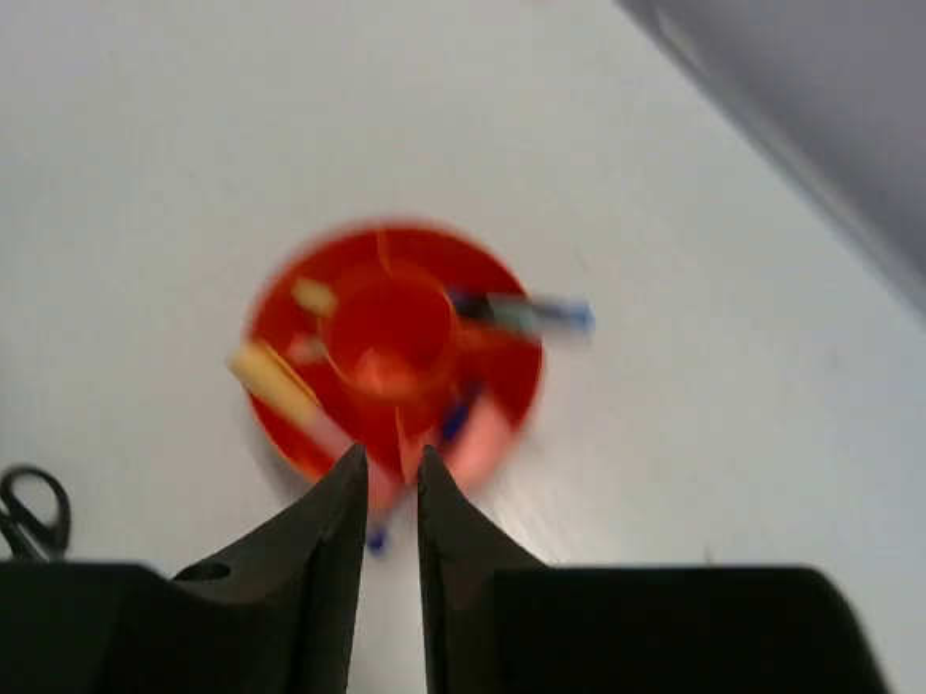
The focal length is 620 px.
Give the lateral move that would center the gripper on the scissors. left: 22.7 cm
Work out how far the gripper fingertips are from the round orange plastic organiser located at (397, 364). 20.4 cm
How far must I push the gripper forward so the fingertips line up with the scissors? 8.2 cm
